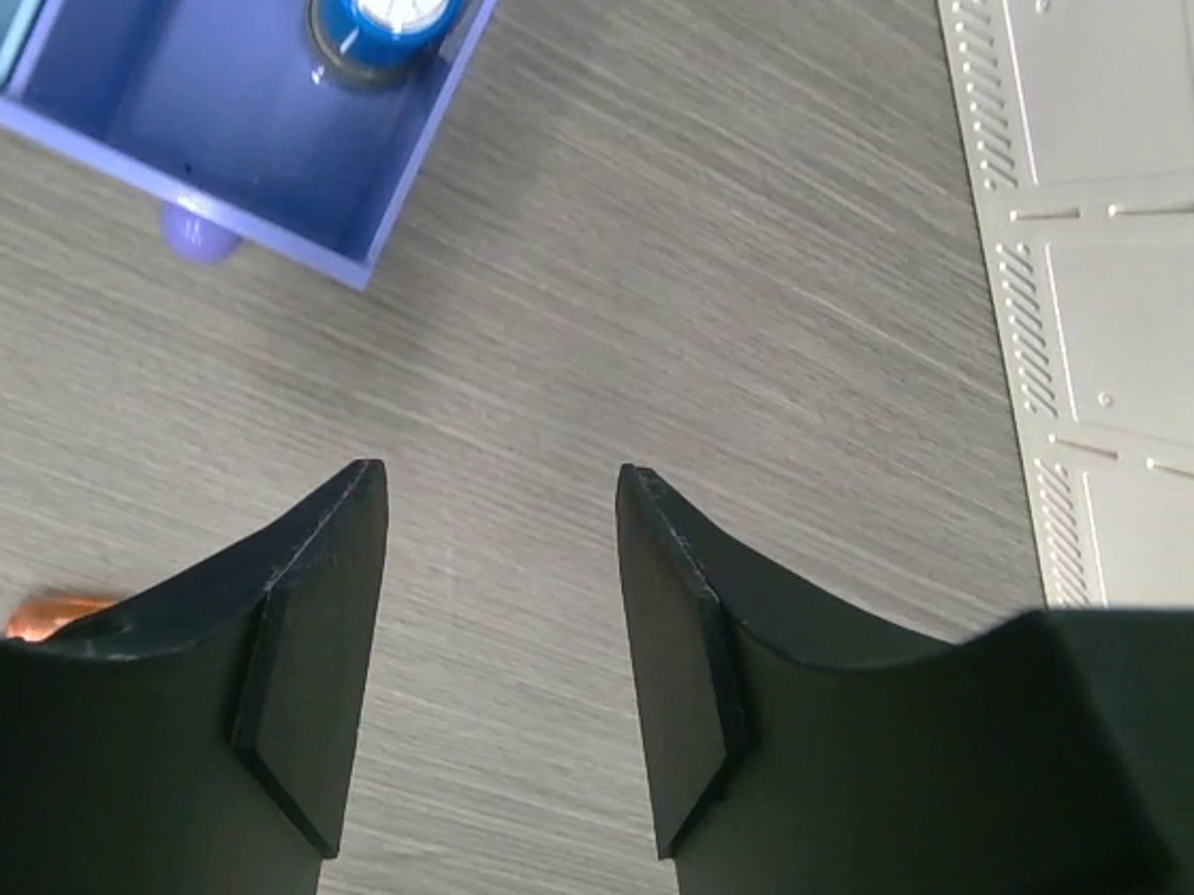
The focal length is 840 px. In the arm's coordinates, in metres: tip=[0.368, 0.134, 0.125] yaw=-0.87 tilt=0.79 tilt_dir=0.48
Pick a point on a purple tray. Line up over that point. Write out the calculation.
Purple tray: at (233, 148)
Spot straight below the gripper: (427, 403)
Error right in the image ≈ -0.053 m
Error up in the image ≈ 0.072 m
Image right, in the arm's axes = (cos(yaw), sin(yaw)) = (cos(-0.87), sin(-0.87)) = (0.645, -0.764)
Image up, in the arm's axes = (-sin(yaw), cos(yaw)) = (0.764, 0.645)
Move = error right × image right + error up × image up = -0.053 × (0.645, -0.764) + 0.072 × (0.764, 0.645) = (0.021, 0.087) m
Goal = tip + move = (0.368, 0.134) + (0.021, 0.087) = (0.389, 0.221) m
Length of the move = √(0.021² + 0.087²) = 0.089 m
Lined up before the move (within 0.02 m)? 0.089 ≥ 0.02, so no
